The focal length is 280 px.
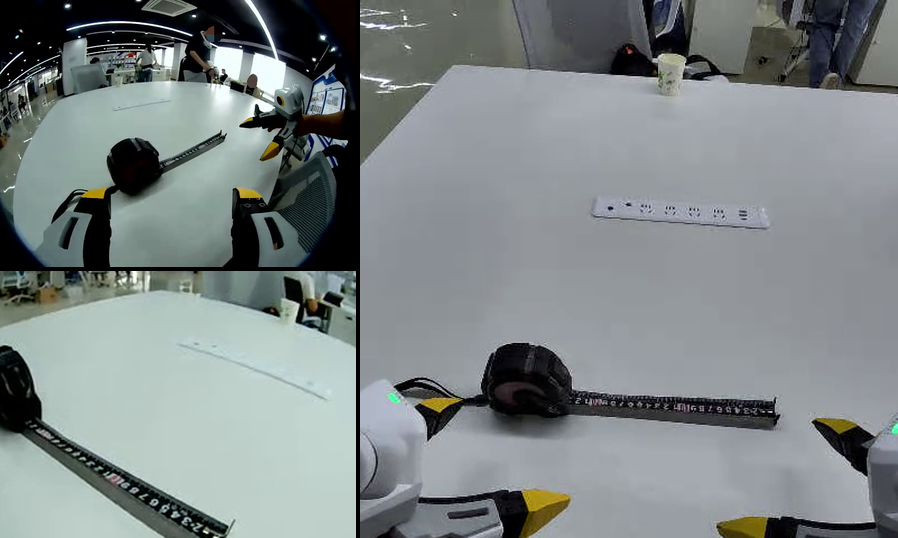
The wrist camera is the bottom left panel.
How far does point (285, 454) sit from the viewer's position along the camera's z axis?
29.6 centimetres

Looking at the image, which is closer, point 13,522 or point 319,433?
point 13,522

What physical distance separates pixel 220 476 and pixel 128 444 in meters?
0.097

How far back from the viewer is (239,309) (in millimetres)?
967

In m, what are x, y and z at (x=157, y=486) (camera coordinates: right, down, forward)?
(-0.016, 0.070, 0.234)

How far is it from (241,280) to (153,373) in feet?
3.314

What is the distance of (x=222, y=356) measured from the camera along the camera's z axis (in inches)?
20.40

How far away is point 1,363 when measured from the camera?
0.243 metres

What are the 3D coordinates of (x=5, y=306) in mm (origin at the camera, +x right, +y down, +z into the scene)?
(-2759, -1740, 3875)

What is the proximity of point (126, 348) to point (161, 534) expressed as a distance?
0.374m

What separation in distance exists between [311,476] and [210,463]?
11.6 cm

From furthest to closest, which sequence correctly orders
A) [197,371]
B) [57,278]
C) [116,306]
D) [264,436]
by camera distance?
[57,278], [116,306], [197,371], [264,436]

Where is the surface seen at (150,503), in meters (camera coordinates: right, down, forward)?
(-0.018, 0.075, 0.203)

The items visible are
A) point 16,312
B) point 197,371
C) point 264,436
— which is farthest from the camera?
point 16,312

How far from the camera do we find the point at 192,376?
42.8cm

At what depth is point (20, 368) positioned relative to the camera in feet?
0.830

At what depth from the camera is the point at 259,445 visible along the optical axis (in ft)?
0.998

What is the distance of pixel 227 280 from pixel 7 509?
126.5 centimetres

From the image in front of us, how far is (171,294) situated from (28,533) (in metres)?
1.062

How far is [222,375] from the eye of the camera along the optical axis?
44.5 cm

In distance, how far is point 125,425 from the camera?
0.985 feet

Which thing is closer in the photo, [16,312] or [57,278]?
[16,312]

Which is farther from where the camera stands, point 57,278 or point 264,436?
point 57,278
